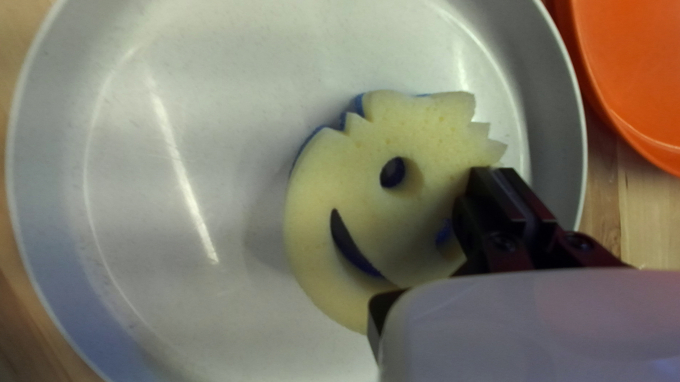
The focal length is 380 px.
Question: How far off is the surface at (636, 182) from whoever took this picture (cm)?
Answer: 22.1 cm

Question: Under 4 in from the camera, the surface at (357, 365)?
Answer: No

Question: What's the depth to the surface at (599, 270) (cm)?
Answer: 8.2 cm

